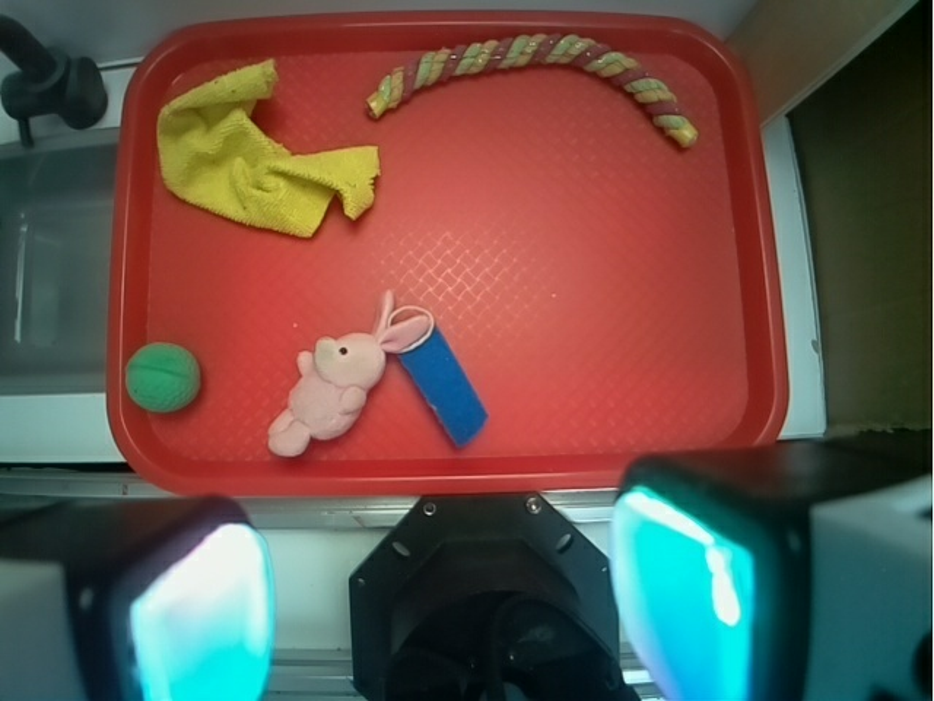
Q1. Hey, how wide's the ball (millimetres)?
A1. 38

